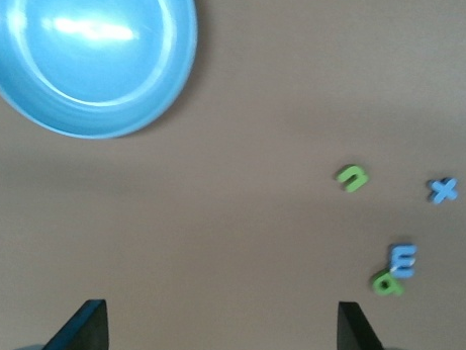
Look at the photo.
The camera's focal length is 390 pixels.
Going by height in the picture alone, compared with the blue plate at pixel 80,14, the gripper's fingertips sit lower.
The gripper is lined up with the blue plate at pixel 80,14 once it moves 14.2 centimetres left and 19.2 centimetres up.
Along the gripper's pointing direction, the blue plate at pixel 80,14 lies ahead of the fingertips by 20.9 centimetres.
